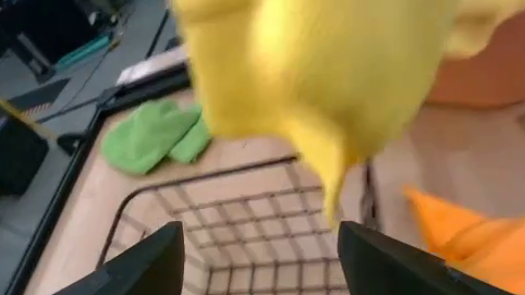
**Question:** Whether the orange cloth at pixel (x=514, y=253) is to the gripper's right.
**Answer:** yes

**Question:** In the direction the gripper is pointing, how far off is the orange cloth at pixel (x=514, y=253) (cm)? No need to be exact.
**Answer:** 10 cm.

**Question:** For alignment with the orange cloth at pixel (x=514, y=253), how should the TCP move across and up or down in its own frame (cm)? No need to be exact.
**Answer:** Right 17 cm, down 6 cm.

